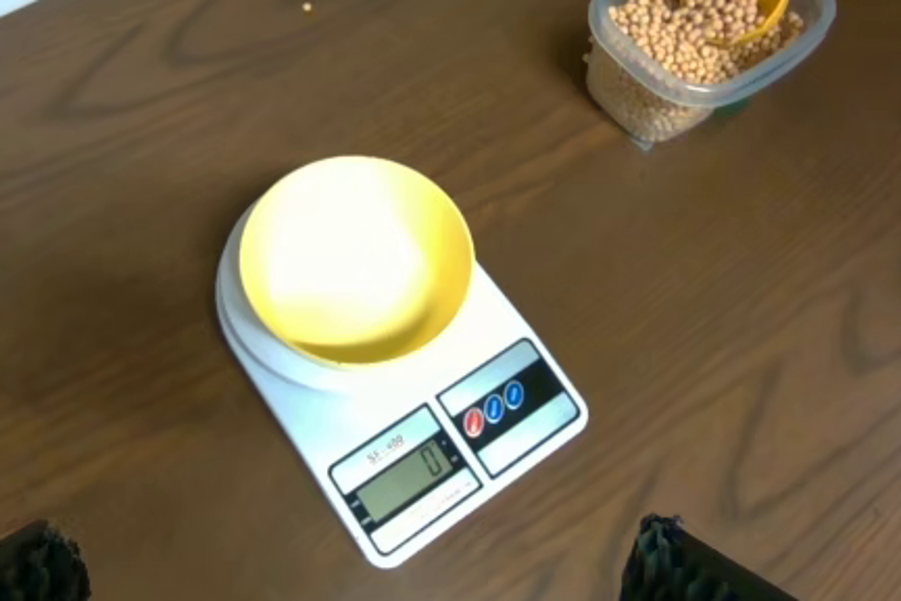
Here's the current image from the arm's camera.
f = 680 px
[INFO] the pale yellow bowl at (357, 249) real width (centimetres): 11.9
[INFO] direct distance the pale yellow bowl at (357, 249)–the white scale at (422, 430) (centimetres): 11.0
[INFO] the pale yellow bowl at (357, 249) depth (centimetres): 39.4
